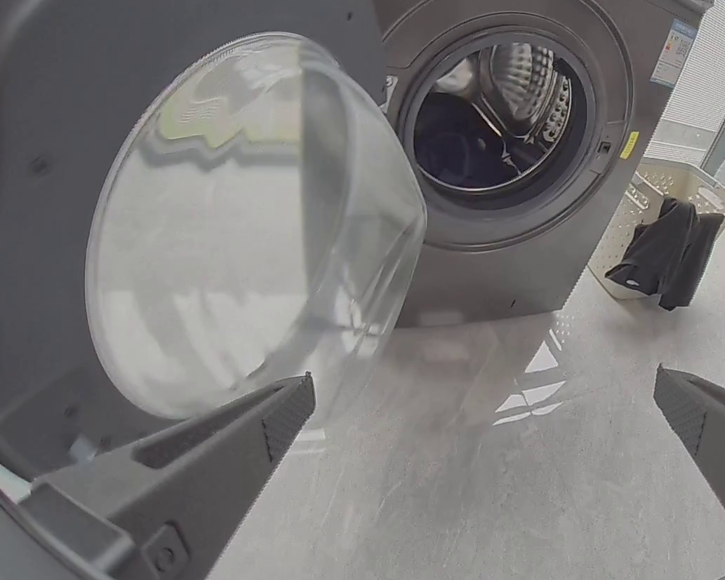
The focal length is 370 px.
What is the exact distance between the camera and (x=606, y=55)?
14.15 inches

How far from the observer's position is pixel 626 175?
1.697ft

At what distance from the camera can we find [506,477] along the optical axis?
1.940 ft

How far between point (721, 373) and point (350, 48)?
3.652 feet

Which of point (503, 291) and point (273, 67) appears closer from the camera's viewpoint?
point (273, 67)

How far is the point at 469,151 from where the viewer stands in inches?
24.67

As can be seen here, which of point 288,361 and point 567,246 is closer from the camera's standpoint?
point 288,361

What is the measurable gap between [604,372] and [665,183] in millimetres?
650

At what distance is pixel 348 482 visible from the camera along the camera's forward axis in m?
0.598

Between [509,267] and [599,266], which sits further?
[599,266]

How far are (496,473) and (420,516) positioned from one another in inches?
5.87

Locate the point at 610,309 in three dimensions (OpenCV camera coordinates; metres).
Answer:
(0.648, 0.084, 0.842)

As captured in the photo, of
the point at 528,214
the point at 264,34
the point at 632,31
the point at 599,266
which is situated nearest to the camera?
the point at 264,34

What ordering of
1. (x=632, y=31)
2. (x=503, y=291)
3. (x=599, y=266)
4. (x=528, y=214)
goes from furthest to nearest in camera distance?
(x=599, y=266), (x=503, y=291), (x=528, y=214), (x=632, y=31)

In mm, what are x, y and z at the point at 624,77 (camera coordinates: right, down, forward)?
(378, -307, 381)

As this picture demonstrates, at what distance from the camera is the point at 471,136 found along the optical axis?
64.2cm

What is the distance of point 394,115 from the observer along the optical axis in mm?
442

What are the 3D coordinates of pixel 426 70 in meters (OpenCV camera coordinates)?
(0.067, -0.267, 0.391)

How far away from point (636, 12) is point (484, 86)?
36.1cm

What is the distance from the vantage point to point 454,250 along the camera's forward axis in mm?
625

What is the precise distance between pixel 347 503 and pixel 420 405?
0.217 m

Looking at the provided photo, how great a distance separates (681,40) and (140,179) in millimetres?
674

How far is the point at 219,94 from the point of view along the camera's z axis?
0.176 m
